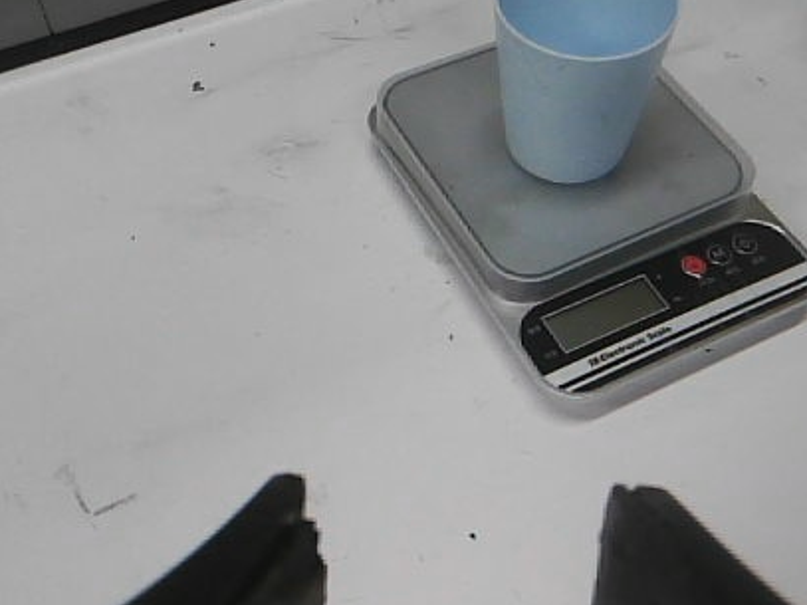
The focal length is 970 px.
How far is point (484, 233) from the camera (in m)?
0.43
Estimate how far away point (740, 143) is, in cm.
52.1
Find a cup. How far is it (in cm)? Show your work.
Pixel: (585, 10)
Opposite edges: (498, 61), (661, 61)
Span in pixels = 661 − 498 = 163 px
Actual span ≈ 6.6 cm
Depth = focal length × actual span / span in pixels = 970 × 6.6 / 163 = 39.3 cm
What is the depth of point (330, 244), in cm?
47.2
